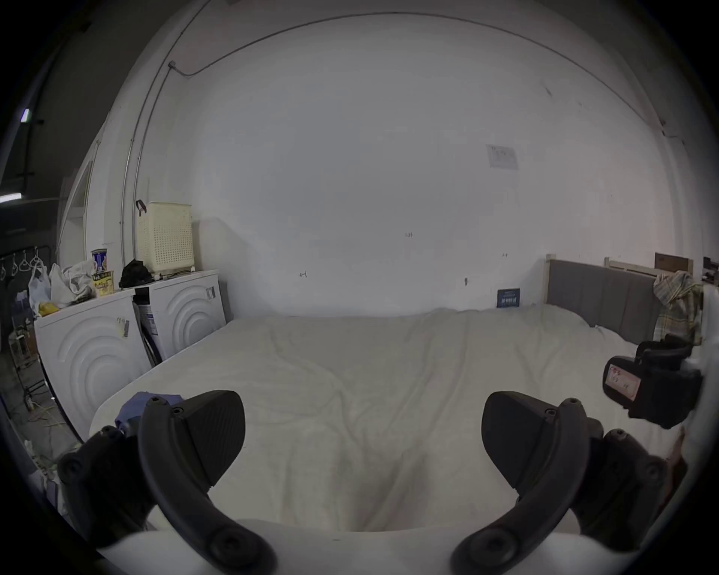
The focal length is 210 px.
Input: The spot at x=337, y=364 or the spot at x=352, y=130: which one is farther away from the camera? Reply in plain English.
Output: The spot at x=352, y=130 is more distant.
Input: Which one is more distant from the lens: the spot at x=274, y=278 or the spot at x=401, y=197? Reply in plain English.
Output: The spot at x=274, y=278, I'd say.
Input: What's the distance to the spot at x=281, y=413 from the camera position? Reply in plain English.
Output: Roughly 0.459 m from the viewpoint.
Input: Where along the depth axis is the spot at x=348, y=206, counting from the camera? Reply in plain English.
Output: Estimated at 1.180 m.
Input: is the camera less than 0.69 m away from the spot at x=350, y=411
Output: Yep.
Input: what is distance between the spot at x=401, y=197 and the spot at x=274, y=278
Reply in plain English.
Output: Close to 0.936 m.
